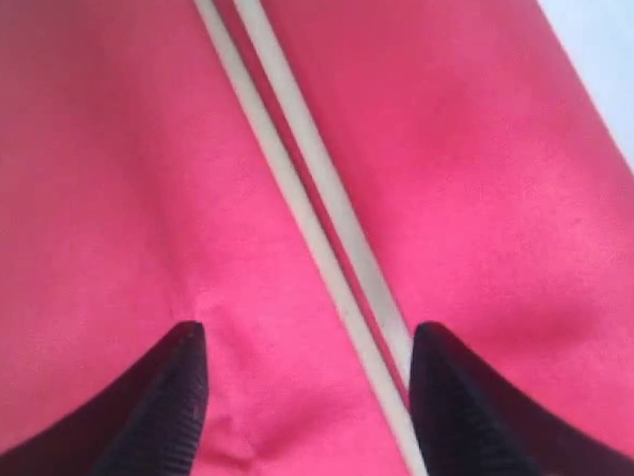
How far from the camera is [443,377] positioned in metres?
0.098

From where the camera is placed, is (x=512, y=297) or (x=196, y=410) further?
(x=512, y=297)

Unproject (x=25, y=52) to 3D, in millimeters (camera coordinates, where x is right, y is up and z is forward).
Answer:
(-86, 54, 152)

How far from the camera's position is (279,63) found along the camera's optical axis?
0.148 metres

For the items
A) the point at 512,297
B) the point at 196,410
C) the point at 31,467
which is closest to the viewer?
the point at 31,467

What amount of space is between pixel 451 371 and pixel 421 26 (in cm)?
9.8

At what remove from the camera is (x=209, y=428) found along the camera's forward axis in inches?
5.66

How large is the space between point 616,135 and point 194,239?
0.121 meters

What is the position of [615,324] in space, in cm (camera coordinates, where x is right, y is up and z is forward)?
(7.6, -2.2, 13.8)

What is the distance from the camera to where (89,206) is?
14.9 cm

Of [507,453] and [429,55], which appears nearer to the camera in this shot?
[507,453]

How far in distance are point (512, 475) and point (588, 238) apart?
8.9 cm

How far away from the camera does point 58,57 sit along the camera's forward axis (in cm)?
15.2

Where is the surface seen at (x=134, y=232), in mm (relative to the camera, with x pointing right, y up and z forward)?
(-52, 2, 148)

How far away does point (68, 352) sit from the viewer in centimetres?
14.7

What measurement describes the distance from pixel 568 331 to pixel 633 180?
0.043 m

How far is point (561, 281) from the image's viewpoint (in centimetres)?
14.0

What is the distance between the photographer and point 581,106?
0.470 feet

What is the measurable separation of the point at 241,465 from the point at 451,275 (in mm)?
75

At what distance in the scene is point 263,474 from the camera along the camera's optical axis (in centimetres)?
14.2

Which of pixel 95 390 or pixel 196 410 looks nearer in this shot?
pixel 196 410

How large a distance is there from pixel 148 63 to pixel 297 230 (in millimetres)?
65

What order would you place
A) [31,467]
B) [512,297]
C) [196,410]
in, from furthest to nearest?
[512,297]
[196,410]
[31,467]
